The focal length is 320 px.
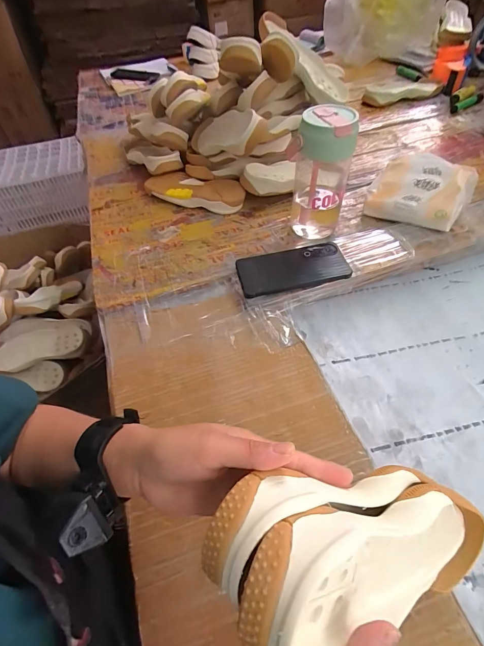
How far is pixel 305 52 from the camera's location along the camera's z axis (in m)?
0.677

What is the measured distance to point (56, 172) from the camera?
1.535 meters

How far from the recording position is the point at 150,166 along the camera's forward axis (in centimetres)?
68.8

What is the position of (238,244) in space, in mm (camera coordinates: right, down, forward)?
(-6, -139, 577)

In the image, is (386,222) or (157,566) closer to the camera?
(157,566)

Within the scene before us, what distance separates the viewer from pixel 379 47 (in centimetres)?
111.7

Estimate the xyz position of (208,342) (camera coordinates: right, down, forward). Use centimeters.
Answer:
(-4.8, 2.8, 46.0)

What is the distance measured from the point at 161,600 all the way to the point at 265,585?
0.673 feet

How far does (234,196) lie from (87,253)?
0.540 metres

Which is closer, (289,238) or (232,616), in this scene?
(232,616)

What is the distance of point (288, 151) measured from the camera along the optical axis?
0.503 m

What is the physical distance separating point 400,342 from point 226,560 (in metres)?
0.414

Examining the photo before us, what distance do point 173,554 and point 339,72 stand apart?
917 millimetres

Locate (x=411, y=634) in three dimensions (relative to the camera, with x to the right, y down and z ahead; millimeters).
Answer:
(137, 252, 264)

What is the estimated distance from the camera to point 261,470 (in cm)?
19.4

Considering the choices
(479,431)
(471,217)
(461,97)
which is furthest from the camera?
(461,97)

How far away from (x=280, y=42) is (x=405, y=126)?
1.453 ft

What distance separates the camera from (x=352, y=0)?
1.097 m

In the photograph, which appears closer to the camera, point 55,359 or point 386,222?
point 386,222

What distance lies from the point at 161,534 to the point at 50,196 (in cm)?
177.0

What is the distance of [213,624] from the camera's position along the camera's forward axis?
0.900 ft

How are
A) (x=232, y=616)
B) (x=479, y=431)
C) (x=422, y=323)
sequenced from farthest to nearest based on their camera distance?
(x=422, y=323) > (x=479, y=431) > (x=232, y=616)

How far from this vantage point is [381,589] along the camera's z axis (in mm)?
218
